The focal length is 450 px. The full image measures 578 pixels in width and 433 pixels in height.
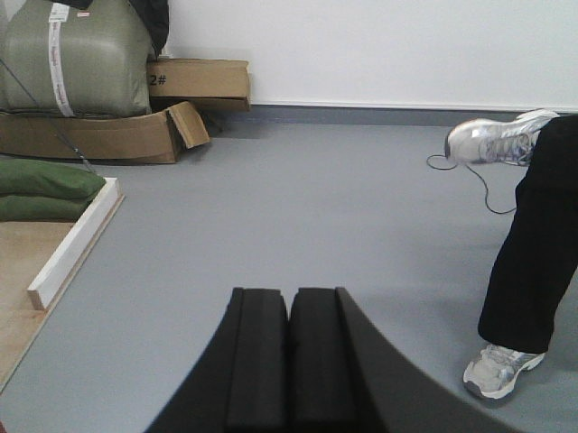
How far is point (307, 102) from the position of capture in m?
2.542

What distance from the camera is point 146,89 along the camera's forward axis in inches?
80.93

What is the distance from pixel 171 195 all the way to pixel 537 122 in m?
1.394

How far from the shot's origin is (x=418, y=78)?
2.446 metres

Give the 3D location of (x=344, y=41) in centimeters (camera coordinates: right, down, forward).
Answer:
(29.6, -85.0, 235.0)

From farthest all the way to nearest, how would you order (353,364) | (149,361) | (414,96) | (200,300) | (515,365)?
1. (414,96)
2. (200,300)
3. (149,361)
4. (515,365)
5. (353,364)

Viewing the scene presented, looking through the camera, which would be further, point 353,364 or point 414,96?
point 414,96

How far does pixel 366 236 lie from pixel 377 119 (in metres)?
1.101

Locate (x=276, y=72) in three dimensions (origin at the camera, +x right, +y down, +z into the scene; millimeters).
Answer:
(-61, -718, 2462)

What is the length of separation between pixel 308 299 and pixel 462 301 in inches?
55.79

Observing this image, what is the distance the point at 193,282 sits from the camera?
4.769ft

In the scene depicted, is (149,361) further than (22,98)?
No

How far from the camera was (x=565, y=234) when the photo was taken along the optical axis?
3.273ft

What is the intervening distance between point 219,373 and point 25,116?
7.397 ft

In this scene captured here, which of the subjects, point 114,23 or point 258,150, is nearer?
point 114,23

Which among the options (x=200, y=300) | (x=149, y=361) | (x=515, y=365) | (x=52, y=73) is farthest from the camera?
(x=52, y=73)

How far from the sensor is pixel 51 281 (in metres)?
1.354

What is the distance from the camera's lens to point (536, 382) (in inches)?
45.67

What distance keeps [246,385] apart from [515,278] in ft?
3.788

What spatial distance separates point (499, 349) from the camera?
1.138 metres

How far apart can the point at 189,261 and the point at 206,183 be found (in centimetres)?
54.4

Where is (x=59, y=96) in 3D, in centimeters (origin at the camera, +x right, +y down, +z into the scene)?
(-96.9, -45.5, 191.5)

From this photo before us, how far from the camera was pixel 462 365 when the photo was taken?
120.2 cm
